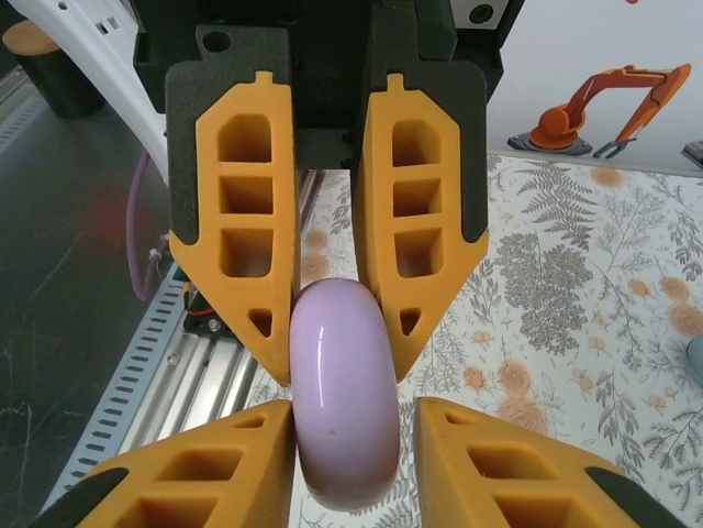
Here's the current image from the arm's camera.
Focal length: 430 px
The z-distance from the camera to the surface at (683, 217) is 21.0 in.
The z-distance from the camera to the surface at (145, 187) is 22.8 in.
The z-distance from the camera to the surface at (252, 191) is 3.7 in.
